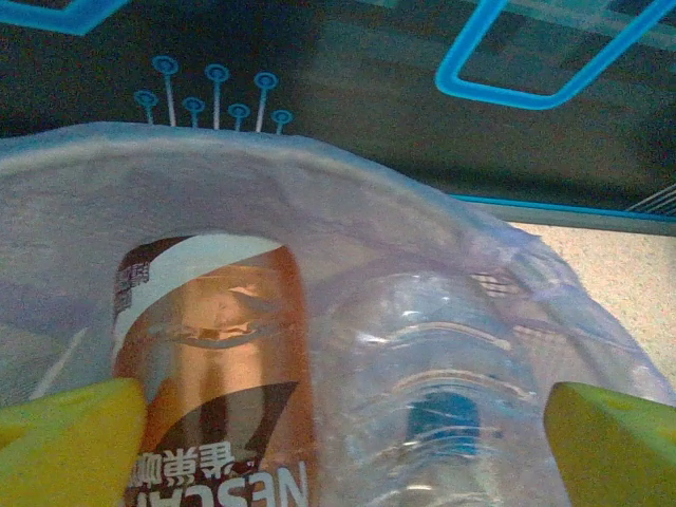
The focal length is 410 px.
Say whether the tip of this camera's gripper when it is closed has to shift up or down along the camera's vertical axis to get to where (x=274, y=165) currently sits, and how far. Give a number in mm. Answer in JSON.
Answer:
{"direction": "up", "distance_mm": 60}

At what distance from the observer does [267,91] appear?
332mm

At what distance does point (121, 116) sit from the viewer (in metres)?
0.347

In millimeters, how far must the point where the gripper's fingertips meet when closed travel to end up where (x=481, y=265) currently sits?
64

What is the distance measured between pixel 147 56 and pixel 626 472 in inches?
13.42

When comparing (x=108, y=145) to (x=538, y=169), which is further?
(x=538, y=169)

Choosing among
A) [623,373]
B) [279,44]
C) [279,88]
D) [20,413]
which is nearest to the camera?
[20,413]

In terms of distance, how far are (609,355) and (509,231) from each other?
0.046m

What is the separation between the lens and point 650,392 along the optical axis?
0.373 ft

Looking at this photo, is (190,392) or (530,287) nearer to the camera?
(190,392)

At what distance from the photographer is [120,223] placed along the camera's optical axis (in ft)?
0.424

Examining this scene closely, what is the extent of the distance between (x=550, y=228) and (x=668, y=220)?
0.751 feet

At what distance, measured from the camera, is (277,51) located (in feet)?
0.966

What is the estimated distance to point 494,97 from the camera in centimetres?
35.2

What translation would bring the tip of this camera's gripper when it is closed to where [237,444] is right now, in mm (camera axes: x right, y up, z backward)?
(-25, -12, -5)

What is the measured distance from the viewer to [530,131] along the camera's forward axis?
0.398m

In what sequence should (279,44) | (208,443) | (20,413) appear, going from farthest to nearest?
(279,44) > (208,443) > (20,413)

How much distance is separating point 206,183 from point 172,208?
0.61 inches

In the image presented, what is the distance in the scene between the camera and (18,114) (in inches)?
13.38

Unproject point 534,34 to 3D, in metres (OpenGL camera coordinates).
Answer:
(0.142, 0.157, -0.292)

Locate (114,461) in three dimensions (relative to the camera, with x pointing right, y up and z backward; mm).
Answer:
(-45, -42, -82)

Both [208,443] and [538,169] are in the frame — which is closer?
[208,443]

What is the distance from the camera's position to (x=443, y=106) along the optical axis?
1.179 feet

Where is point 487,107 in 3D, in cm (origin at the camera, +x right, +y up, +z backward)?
(13.3, 12.9, -36.3)

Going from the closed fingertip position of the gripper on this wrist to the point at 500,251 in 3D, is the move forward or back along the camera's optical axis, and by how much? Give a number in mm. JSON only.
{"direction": "forward", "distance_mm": 31}

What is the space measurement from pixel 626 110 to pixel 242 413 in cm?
43.5

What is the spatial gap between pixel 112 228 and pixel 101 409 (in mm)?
70
